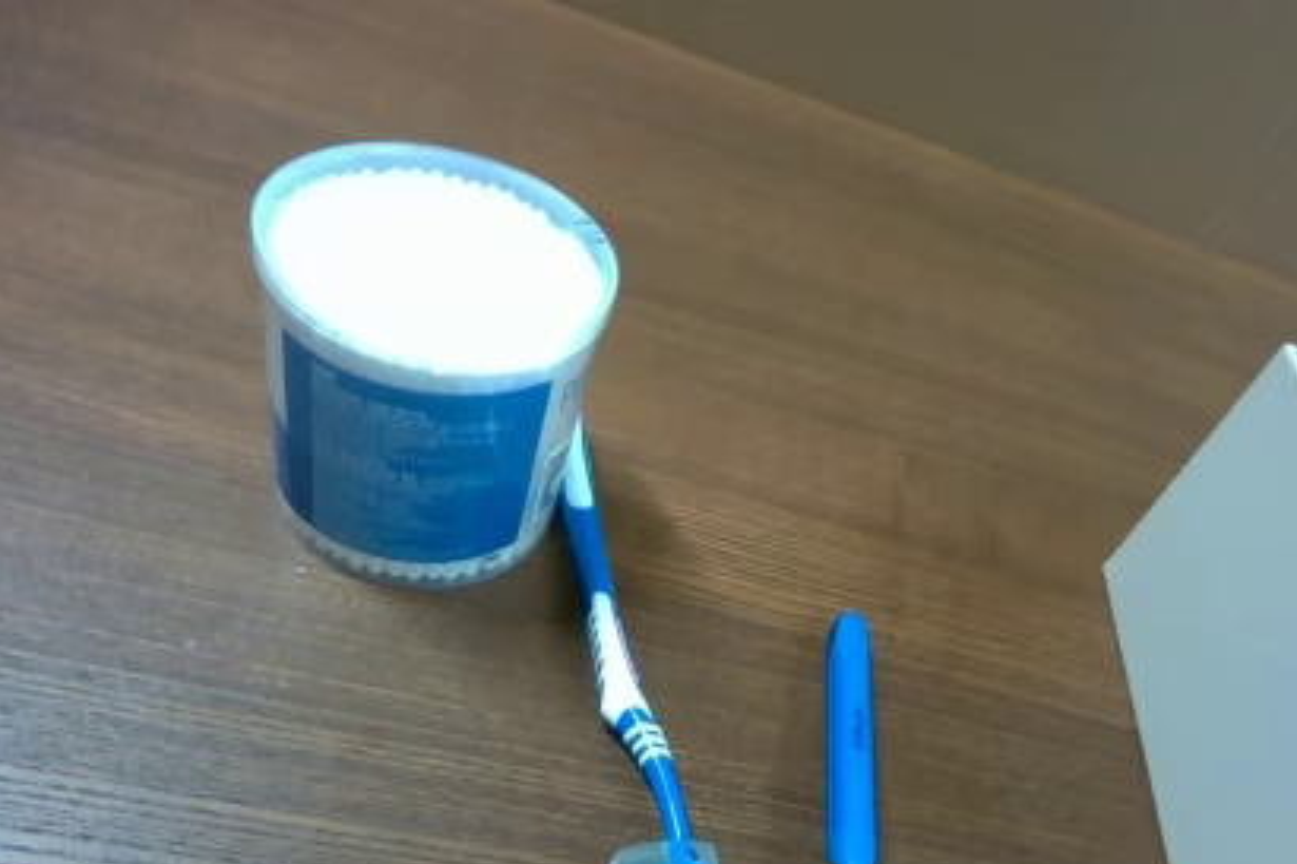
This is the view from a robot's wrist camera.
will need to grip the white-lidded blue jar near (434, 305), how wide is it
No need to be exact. Probably around 7 cm.
